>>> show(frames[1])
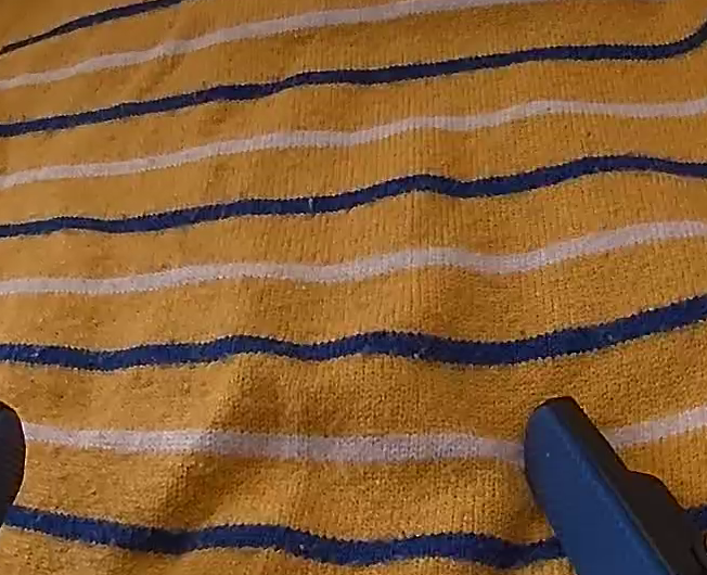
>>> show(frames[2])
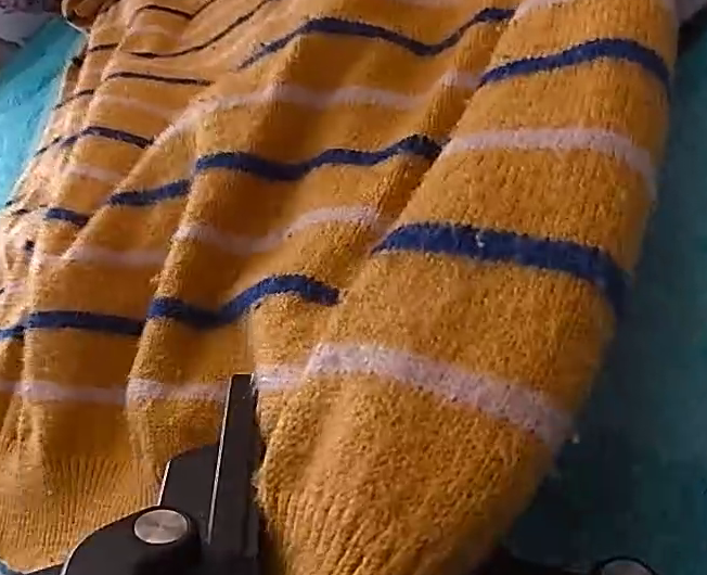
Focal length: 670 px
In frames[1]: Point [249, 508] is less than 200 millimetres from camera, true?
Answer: yes
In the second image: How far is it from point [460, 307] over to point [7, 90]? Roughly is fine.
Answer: 596 millimetres
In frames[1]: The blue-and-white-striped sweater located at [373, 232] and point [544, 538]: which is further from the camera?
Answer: the blue-and-white-striped sweater located at [373, 232]
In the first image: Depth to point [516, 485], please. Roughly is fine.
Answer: 112 millimetres
